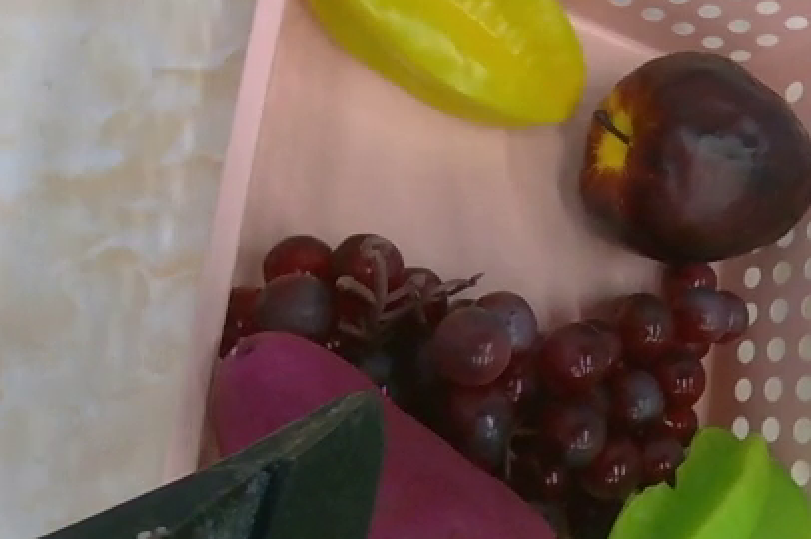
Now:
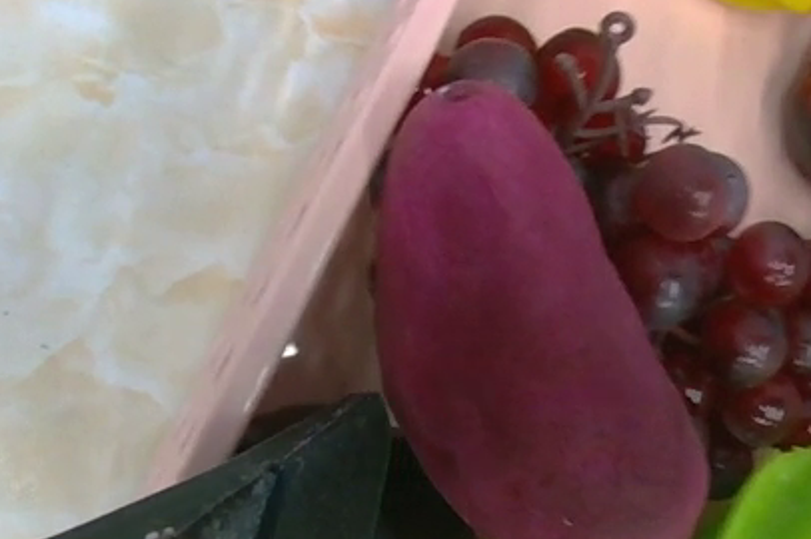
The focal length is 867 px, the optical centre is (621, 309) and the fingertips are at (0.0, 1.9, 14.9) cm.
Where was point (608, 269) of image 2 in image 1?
[424, 432]
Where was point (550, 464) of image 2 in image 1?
out of view
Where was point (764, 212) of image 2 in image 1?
[588, 285]
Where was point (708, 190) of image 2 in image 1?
[488, 341]
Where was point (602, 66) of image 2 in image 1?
[377, 274]
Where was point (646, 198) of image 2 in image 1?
[444, 359]
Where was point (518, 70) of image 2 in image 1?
[311, 299]
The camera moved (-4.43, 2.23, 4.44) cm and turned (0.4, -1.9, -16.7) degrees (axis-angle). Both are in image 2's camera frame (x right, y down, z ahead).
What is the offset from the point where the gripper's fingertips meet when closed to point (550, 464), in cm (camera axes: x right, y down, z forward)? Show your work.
Same point in image 1: out of view, so can't triangulate
Depth: about 14.4 cm
Right of the camera = (x - centre x) * depth / focal length = (550 - 621) * 14.4 / 867 = -1.2 cm
Down from the camera = (y - centre y) * depth / focal length = (464 - 309) * 14.4 / 867 = 2.6 cm
From the fingertips = (right, down, depth) - fingertips = (-1.2, 2.6, 14.4) - (0.0, 1.9, 14.9) = (-1.2, 0.7, -0.5) cm
Between the fingers? yes
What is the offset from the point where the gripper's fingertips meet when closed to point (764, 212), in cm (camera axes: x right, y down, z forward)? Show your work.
Same point in image 1: (588, 285)
Lens distortion: small
Without the rotation = (588, 285) rotated by (-0.4, 1.9, 16.7) degrees = (624, 287)
Disparity in x = 624 - 764 = -140 px
Pixels from centre = 624 - 621 = 3 px
Depth = (focal length * move right - pixels from centre * move ahead) / disparity = (867 * (-4.43) - 3 * 4.44) / (-140) = (-3840.81 - 13.32) / (-140) = -3854.13 / (-140) = 27.5 cm
Right of the camera = (x - centre x) * depth / focal length = (764 - 621) * 27.5 / 867 = 4.5 cm
Down from the camera = (y - centre y) * depth / focal length = (212 - 309) * 27.5 / 867 = -3.1 cm
From the fingertips = (right, down, depth) - fingertips = (4.5, -3.1, 27.5) - (0.0, 1.9, 14.9) = (4.5, -5.0, 12.6) cm
Between the fingers? no
